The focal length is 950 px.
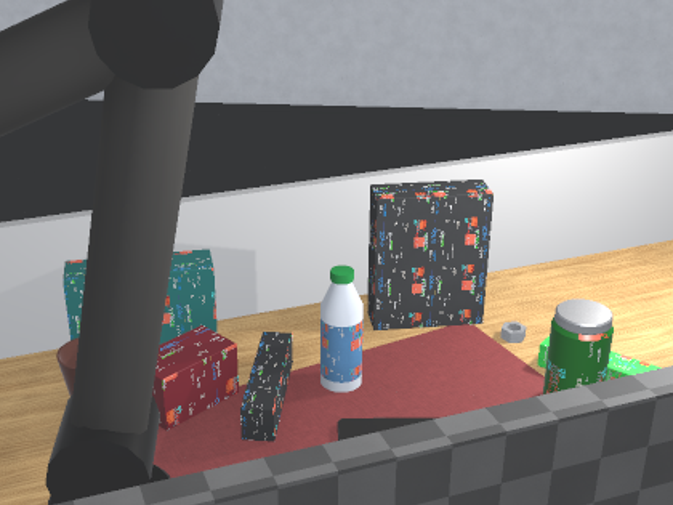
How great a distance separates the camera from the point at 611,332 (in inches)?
46.64

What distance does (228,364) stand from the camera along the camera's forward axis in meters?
1.229

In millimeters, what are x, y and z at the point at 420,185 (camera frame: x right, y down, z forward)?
(120, -96, 1370)

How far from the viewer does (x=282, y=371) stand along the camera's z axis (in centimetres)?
122.1

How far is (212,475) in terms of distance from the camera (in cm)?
40.8

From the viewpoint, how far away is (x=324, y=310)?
122.5 centimetres

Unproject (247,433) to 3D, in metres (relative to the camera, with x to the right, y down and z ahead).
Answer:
(-0.110, 0.223, 1.162)

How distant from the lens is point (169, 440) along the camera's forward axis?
3.824 feet

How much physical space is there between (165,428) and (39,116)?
0.499 metres

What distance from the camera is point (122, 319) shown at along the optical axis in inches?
34.77

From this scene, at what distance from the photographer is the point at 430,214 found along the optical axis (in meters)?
1.342

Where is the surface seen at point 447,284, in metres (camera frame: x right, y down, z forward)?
(0.162, 0.047, 1.395)

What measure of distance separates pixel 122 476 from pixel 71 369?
0.268 m

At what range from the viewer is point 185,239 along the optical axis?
4.890 ft
